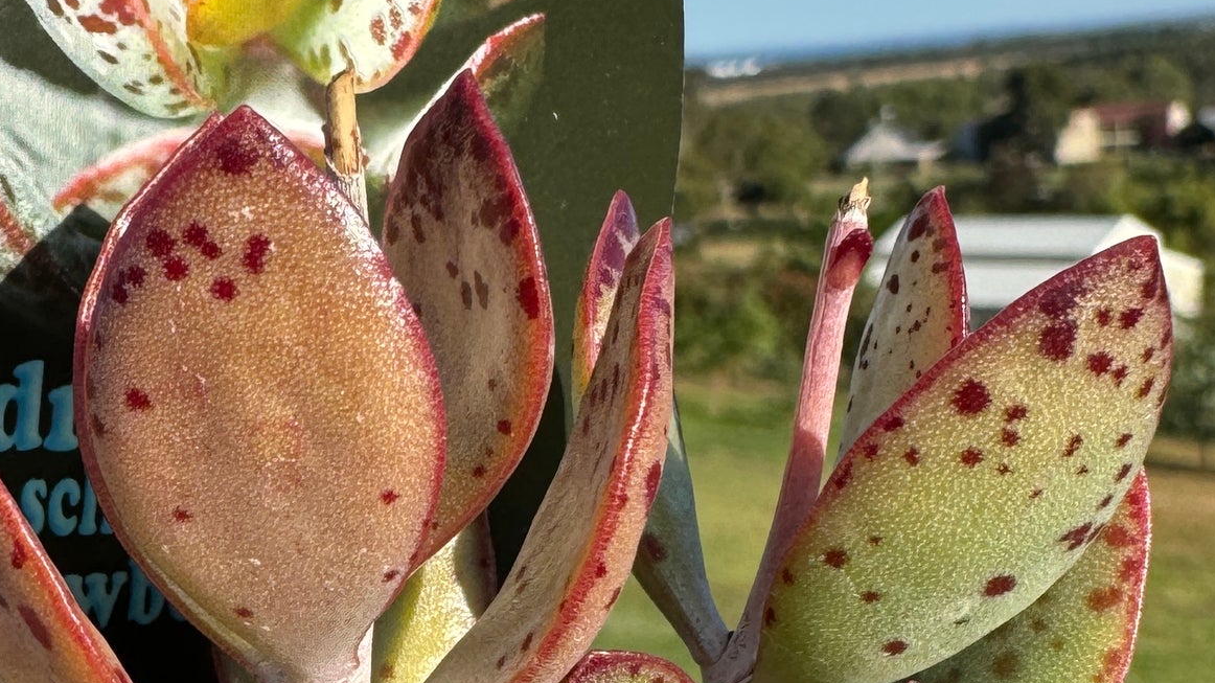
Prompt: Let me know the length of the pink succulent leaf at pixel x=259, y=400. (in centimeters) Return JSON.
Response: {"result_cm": 3.0}

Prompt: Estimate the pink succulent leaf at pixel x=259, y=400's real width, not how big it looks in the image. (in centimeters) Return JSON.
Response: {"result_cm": 1.9}

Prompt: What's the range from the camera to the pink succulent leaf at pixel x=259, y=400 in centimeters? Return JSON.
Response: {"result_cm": 12.0}

